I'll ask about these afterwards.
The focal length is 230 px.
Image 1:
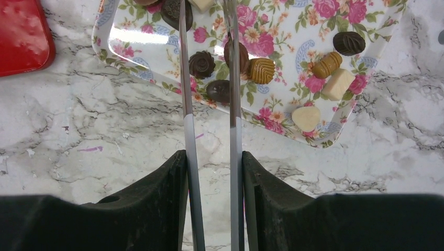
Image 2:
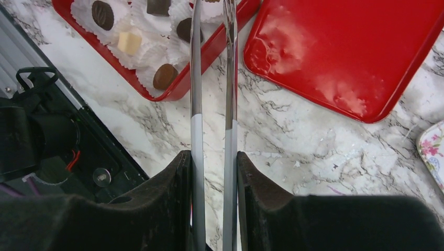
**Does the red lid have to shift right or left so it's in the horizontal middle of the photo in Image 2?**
left

